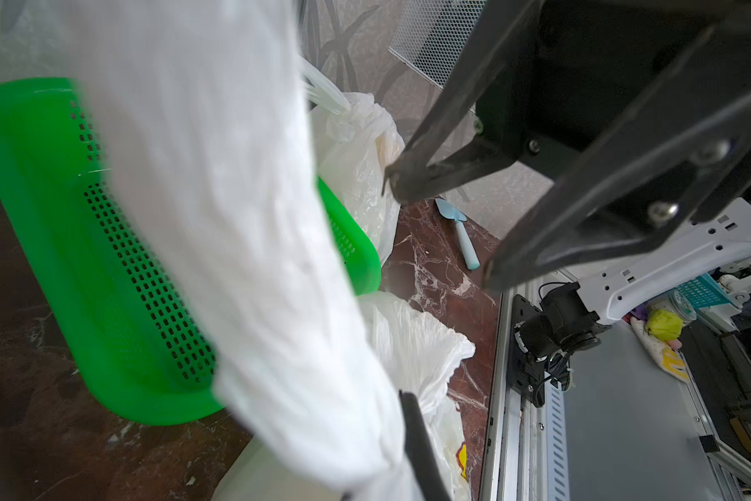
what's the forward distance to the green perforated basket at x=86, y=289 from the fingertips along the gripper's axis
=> 5.0 in
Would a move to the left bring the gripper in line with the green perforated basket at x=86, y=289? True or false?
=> true
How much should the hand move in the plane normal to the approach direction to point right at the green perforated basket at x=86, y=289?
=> left by 10.0 in and down by 1.7 in
